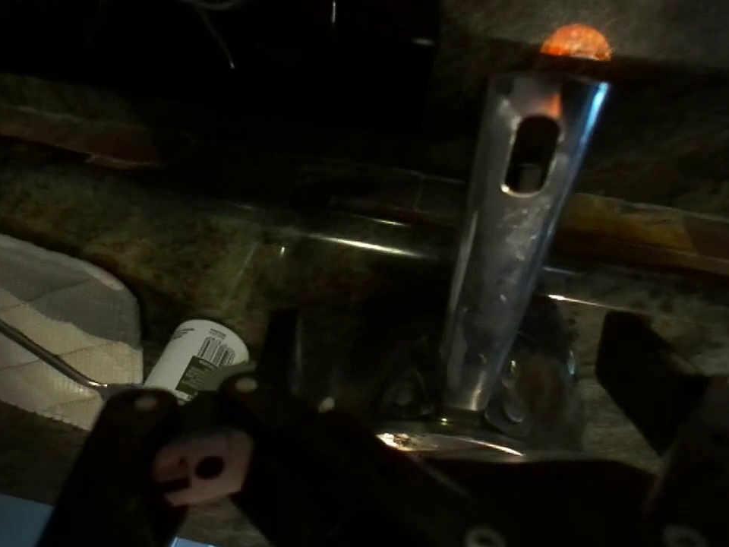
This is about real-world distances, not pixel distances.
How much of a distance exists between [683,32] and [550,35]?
80 millimetres

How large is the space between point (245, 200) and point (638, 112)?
0.281 metres

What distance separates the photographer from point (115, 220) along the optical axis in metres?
0.315

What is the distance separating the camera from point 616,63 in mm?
378

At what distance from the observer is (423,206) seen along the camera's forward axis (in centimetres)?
42.7

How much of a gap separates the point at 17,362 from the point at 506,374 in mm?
360

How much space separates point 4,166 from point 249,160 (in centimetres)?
18.4

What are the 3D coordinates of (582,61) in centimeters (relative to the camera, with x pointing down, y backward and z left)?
(-14.2, -38.1, -14.6)

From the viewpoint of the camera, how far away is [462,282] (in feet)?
0.606

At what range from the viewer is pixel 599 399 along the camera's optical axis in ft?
1.121

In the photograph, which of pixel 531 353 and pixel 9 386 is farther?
pixel 9 386

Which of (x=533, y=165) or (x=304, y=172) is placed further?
(x=304, y=172)

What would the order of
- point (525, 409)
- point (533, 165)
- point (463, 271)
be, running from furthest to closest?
point (525, 409), point (463, 271), point (533, 165)

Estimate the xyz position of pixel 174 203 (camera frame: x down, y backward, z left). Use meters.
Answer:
(-0.038, -0.304, 0.105)

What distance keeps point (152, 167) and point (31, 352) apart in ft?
0.545

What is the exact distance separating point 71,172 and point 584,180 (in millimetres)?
360

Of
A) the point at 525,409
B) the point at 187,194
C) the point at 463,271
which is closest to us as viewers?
the point at 463,271

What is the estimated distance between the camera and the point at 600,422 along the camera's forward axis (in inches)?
13.96

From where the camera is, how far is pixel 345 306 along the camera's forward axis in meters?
0.328

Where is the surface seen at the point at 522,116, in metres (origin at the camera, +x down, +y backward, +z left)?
(-0.038, -0.135, -0.038)

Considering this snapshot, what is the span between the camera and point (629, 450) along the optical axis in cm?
37.1

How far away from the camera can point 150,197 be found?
0.305 meters
